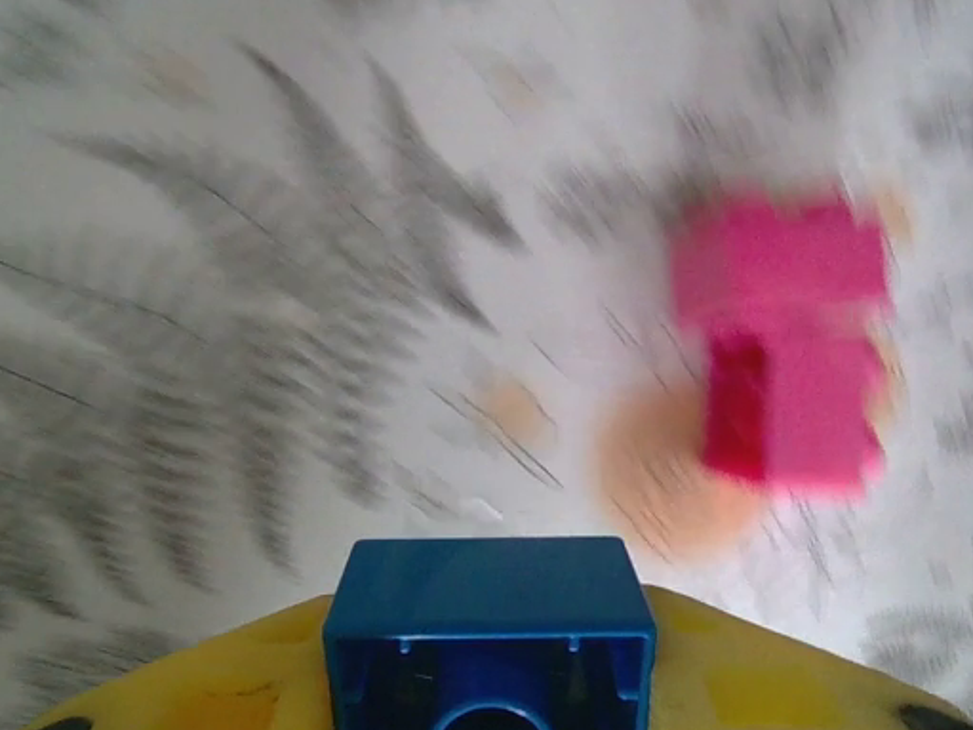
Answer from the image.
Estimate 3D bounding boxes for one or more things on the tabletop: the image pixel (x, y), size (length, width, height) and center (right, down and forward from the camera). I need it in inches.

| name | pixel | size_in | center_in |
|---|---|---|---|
| pink toy brick | [753, 265] | [1.2, 0.9, 1.3] | [2.2, -0.7, 6.0] |
| pink toy brick | [787, 410] | [1.1, 0.9, 1.2] | [2.4, 0.4, 6.0] |

